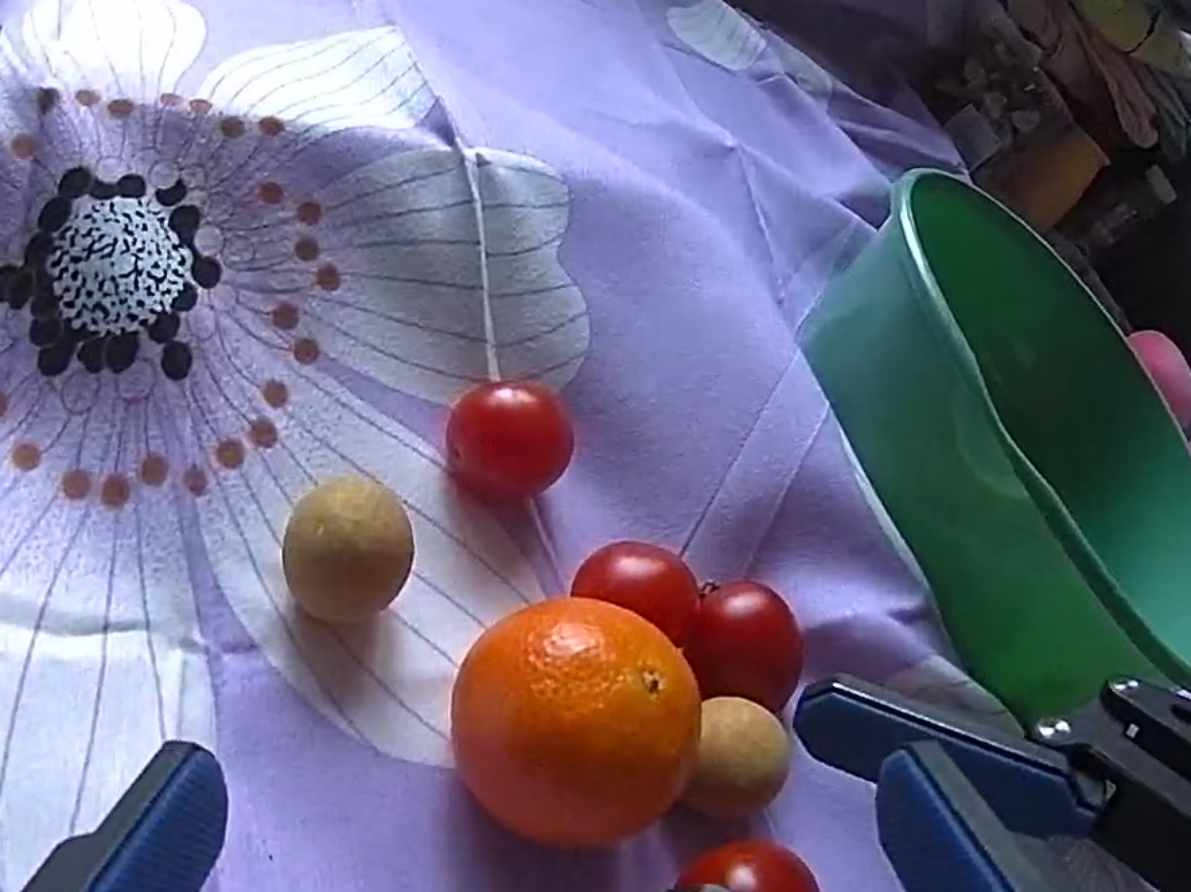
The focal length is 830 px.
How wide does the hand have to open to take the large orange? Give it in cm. 4 centimetres.
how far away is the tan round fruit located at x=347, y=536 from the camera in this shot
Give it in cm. 14 centimetres.
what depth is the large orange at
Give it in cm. 13 centimetres.
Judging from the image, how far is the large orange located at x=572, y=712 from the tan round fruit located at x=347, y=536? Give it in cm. 5 centimetres.
